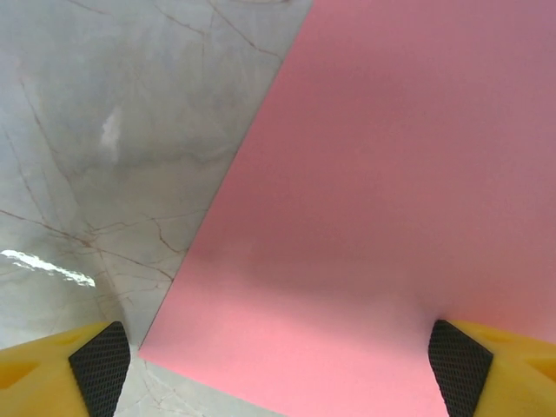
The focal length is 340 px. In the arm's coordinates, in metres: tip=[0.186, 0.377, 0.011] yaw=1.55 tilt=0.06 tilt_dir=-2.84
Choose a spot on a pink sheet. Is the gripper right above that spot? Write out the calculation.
Pink sheet: at (385, 204)
Where the gripper would land: (279, 335)
Error right in the image ≈ 0.024 m
Error up in the image ≈ 0.040 m
Image right, in the arm's axes = (cos(yaw), sin(yaw)) = (cos(1.55), sin(1.55)) = (0.021, 1.000)
Image up, in the arm's axes = (-sin(yaw), cos(yaw)) = (-1.000, 0.021)
Move = error right · image right + error up · image up = 0.024 · (0.021, 1.000) + 0.040 · (-1.000, 0.021) = (-0.039, 0.025) m
Goal = tip + move = (0.186, 0.377) + (-0.039, 0.025) = (0.147, 0.402) m
Length of the move = √((-0.039)² + 0.025²) = 0.046 m
Lined up (within 0.02 m)? 0.046 ≥ 0.02, so no
